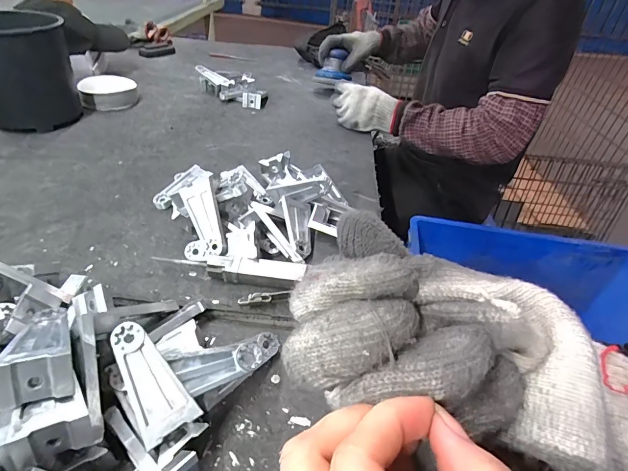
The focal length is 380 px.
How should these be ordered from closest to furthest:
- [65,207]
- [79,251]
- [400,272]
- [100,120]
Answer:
[400,272]
[79,251]
[65,207]
[100,120]

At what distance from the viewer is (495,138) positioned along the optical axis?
706mm

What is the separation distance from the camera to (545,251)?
0.915 meters

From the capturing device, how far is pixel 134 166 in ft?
2.122

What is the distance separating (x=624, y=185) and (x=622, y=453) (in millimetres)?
1867

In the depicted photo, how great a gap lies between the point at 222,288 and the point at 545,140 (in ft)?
7.133

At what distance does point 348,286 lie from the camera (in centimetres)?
15.9

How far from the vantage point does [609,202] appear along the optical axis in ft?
5.433

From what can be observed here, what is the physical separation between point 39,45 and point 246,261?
58.2cm

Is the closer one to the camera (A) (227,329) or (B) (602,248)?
(A) (227,329)

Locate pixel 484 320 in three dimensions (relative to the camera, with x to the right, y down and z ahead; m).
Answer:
(0.072, 0.036, 0.159)

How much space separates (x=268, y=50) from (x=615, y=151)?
5.202 feet

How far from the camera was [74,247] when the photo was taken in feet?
1.577

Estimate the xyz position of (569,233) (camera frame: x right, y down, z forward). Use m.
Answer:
(1.170, -0.008, 1.730)

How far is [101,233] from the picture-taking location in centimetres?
50.7

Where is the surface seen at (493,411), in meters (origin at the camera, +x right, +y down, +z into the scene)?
(0.072, 0.070, 0.151)

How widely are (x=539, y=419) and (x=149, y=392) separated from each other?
264 millimetres

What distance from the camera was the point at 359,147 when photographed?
2.559 feet

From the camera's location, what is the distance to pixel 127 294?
1.395 feet

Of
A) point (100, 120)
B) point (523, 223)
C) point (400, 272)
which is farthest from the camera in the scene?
point (523, 223)

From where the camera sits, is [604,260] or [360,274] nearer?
[360,274]

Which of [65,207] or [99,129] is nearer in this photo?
[65,207]

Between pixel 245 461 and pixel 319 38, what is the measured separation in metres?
1.260
